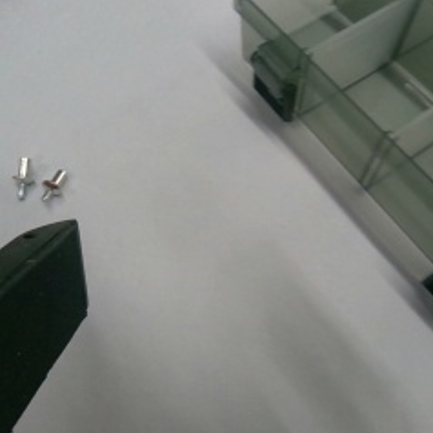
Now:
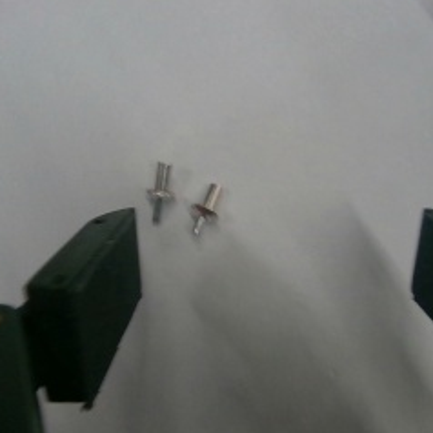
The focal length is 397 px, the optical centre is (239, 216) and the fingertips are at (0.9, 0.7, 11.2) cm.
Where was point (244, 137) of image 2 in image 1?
[85, 140]
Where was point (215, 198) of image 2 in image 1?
[61, 178]
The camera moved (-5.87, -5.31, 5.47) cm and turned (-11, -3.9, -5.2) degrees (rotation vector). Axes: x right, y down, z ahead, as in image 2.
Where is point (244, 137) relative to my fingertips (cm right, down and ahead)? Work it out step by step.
Same point in image 1: (85, 140)
Lens distortion: small
Without the rotation = (85, 140) rotated by (11, 3.9, 5.2) degrees = (118, 47)
Parallax in x = 118 − 244 = -126 px
Pixels from centre = 118 − 239 = -121 px
Depth = (focal length × move right − pixels from centre × move ahead) ÷ parallax = (397 × (-5.87) − (-121) × 5.47) ÷ (-126) = (-2330.39 − (-661.87)) ÷ (-126) = -1668.52 ÷ (-126) = 13.2 cm
Right of the camera = (x − centre x) × depth ÷ focal length = (244 − 239) × 13.2 ÷ 397 = 0.2 cm
Down from the camera = (y − centre y) × depth ÷ focal length = (137 − 216) × 13.2 ÷ 397 = -2.6 cm
From the fingertips = (right, down, depth) − fingertips = (0.2, -2.6, 13.2) − (0.9, 0.7, 11.2) = (-0.7, -3.3, 2.0) cm
Between the fingers? no
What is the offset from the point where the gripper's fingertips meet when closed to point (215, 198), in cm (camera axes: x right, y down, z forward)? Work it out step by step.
Same point in image 1: (61, 178)
Lens distortion: small
Without the rotation = (61, 178) rotated by (11, 3.9, 5.2) degrees = (94, 86)
Parallax in x = 94 − 215 = -121 px
Pixels from centre = 94 − 239 = -145 px
Depth = (focal length × move right − pixels from centre × move ahead) ÷ parallax = (397 × (-5.87) − (-145) × 5.47) ÷ (-121) = (-2330.39 − (-793.15)) ÷ (-121) = -1537.24 ÷ (-121) = 12.7 cm
Right of the camera = (x − centre x) × depth ÷ focal length = (215 − 239) × 12.7 ÷ 397 = -0.8 cm
Down from the camera = (y − centre y) × depth ÷ focal length = (198 − 216) × 12.7 ÷ 397 = -0.6 cm
From the fingertips = (right, down, depth) − fingertips = (-0.8, -0.6, 12.7) − (0.9, 0.7, 11.2) = (-1.7, -1.3, 1.5) cm
Between the fingers? no
